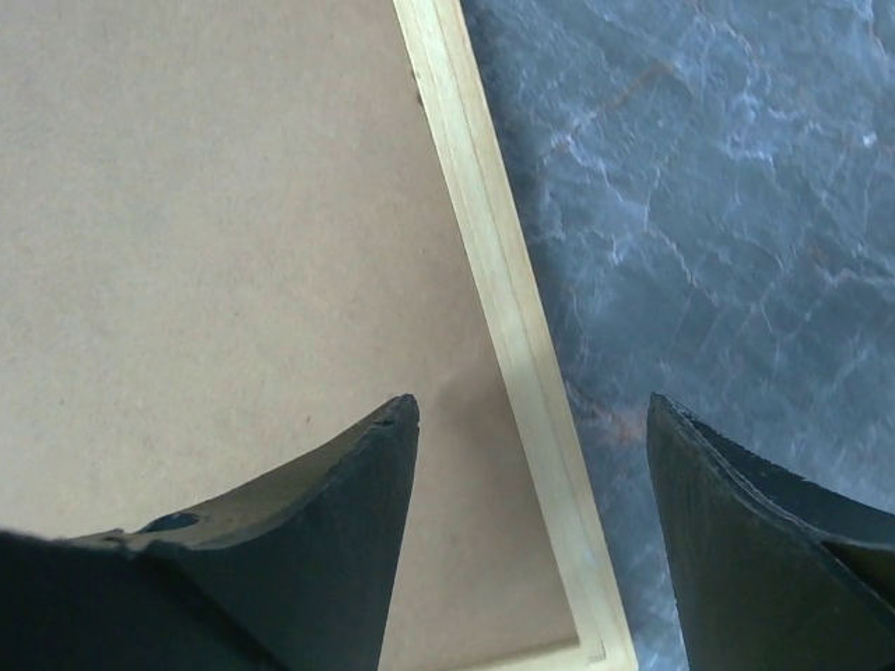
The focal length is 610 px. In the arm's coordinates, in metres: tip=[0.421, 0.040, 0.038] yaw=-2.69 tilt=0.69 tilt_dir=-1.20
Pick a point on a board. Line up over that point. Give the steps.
Board: at (239, 264)
Where the gripper would land: (526, 385)
Offset right in the picture ≈ -0.076 m
Offset up in the picture ≈ 0.034 m
Picture right, in the arm's axes = (cos(yaw), sin(yaw)) = (cos(-2.69), sin(-2.69)) = (-0.900, -0.436)
Picture up, in the arm's axes = (-sin(yaw), cos(yaw)) = (0.436, -0.900)
Move = offset right × picture right + offset up × picture up = -0.076 × (-0.900, -0.436) + 0.034 × (0.436, -0.900) = (0.083, 0.003) m
New position = tip + move = (0.421, 0.040) + (0.083, 0.003) = (0.504, 0.043) m
Distance to move = √(0.083² + 0.003²) = 0.083 m
Lined up to begin with (within 0.02 m)? 0.083 ≥ 0.02, so no
